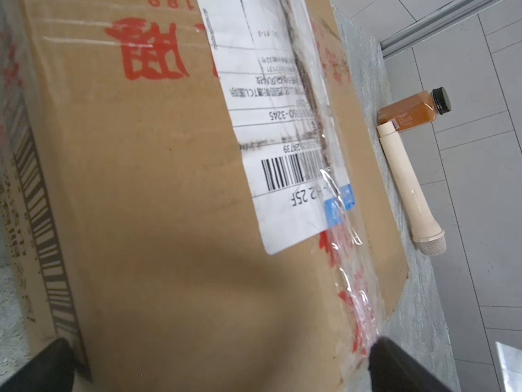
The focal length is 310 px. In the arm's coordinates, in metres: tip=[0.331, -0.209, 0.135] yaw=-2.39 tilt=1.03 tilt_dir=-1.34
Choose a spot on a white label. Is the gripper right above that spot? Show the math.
White label: pixel (253, 76)
Going straight down, the gripper lands at: (217, 356)
Offset right in the picture ≈ 0.005 m
Offset up in the picture ≈ 0.090 m
Picture right, in the arm's axes = (cos(yaw), sin(yaw)) = (cos(-2.39), sin(-2.39)) = (-0.731, -0.683)
Picture up, in the arm's axes = (-sin(yaw), cos(yaw)) = (0.683, -0.731)
Move = offset right × picture right + offset up × picture up = 0.005 × (-0.731, -0.683) + 0.090 × (0.683, -0.731) = (0.058, -0.069) m
New position = tip + move = (0.331, -0.209) + (0.058, -0.069) = (0.389, -0.278) m
Distance to move = √(0.058² + (-0.069)²) = 0.090 m
Lined up (within 0.02 m)? 0.090 ≥ 0.02, so no
